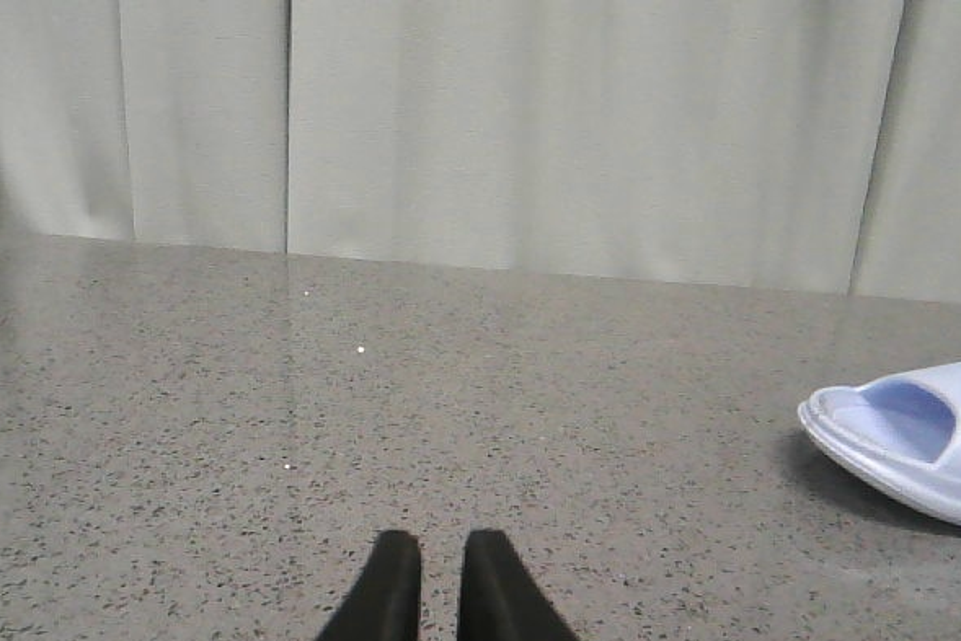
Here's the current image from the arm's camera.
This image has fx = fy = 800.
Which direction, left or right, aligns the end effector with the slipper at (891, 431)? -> right
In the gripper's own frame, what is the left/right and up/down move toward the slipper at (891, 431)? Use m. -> 0.194 metres to the right and 0.079 metres down
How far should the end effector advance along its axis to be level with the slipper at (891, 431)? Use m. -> about 0.214 metres
